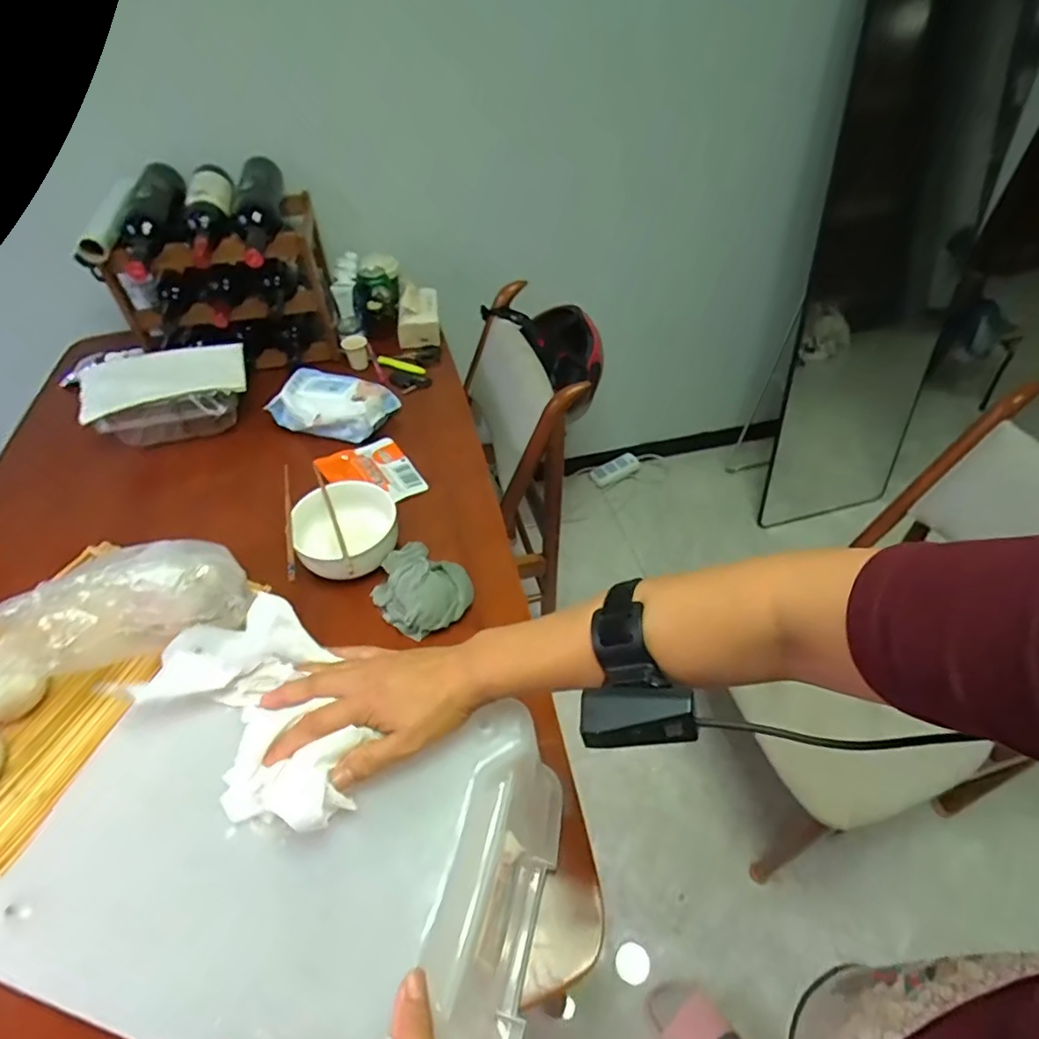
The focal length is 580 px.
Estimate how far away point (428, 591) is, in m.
0.739
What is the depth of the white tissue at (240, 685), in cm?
44.2
